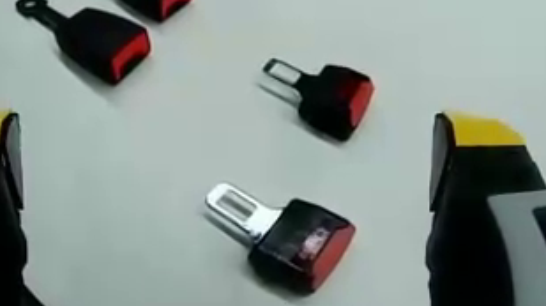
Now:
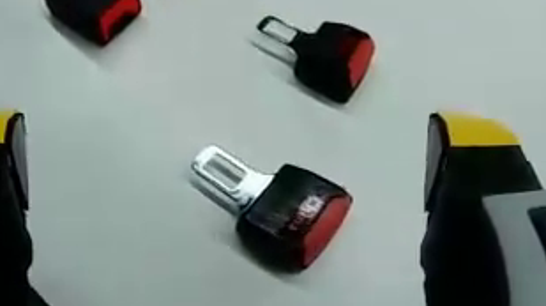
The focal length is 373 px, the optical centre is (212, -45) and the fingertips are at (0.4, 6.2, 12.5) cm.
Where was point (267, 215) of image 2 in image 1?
[278, 245]
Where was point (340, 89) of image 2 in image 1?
[341, 128]
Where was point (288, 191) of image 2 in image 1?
[297, 224]
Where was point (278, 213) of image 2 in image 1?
[288, 243]
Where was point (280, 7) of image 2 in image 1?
[283, 50]
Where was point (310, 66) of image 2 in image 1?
[313, 106]
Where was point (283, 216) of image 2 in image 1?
[293, 246]
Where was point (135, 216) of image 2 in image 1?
[150, 249]
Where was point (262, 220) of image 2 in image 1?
[274, 249]
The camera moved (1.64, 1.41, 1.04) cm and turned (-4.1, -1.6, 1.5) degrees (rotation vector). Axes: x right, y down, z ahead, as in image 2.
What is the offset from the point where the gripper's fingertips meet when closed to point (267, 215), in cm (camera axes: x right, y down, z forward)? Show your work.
Match in image 1: (278, 245)
Lens distortion: too large to triangulate
Depth ≈ 15.1 cm
Right of the camera ≈ 2.7 cm
Down from the camera ≈ 12.9 cm
Offset = (right, down, depth) - fingertips = (2.7, 12.9, 15.1) - (0.4, 6.2, 12.5) = (2.3, 6.7, 2.6) cm
Between the fingers? no
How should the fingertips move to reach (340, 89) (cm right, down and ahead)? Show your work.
Match in image 1: (341, 128)
Lens distortion: too large to triangulate
Depth ≈ 22.7 cm
Right of the camera ≈ 8.5 cm
Down from the camera ≈ 8.9 cm
Offset = (right, down, depth) - fingertips = (8.5, 8.9, 22.7) - (0.4, 6.2, 12.5) = (8.1, 2.7, 10.2) cm
Between the fingers? no
